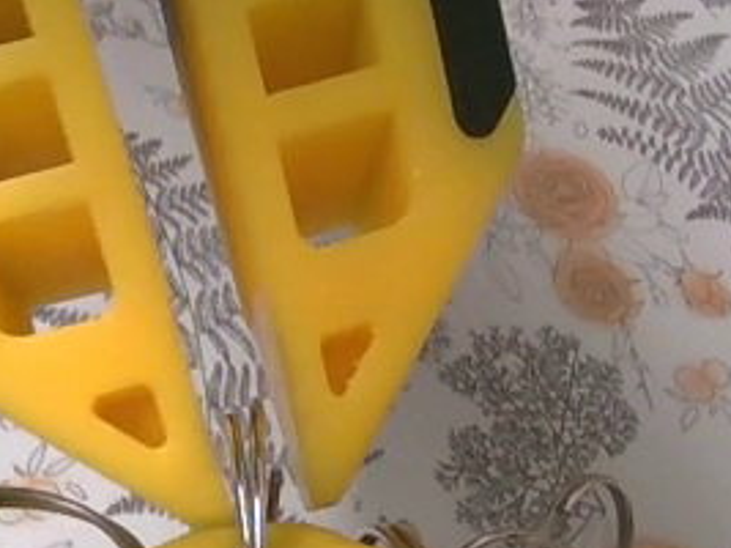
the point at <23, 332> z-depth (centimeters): 9.3
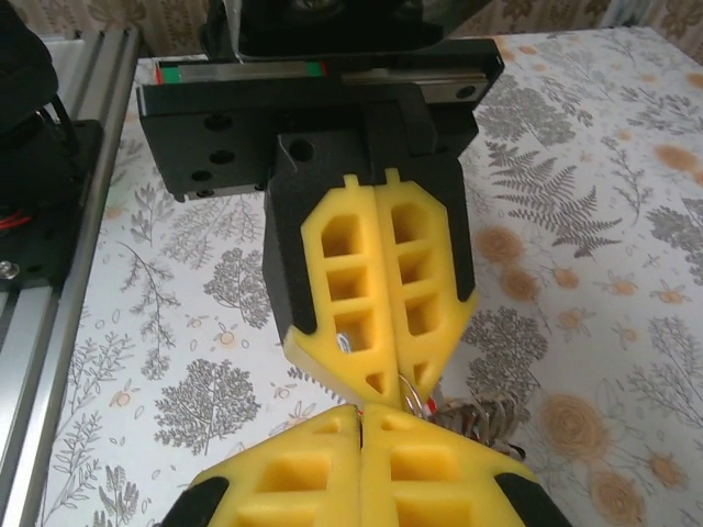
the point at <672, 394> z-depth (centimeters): 27.8
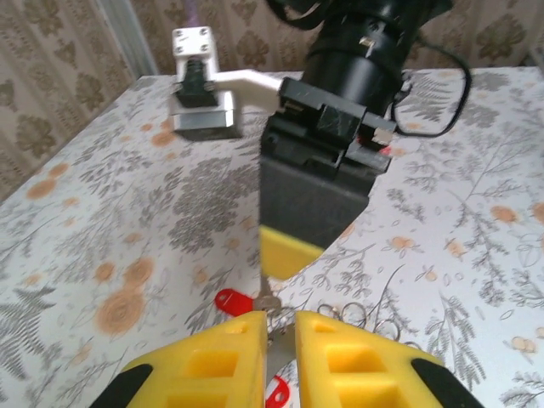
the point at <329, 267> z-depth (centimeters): 30.5
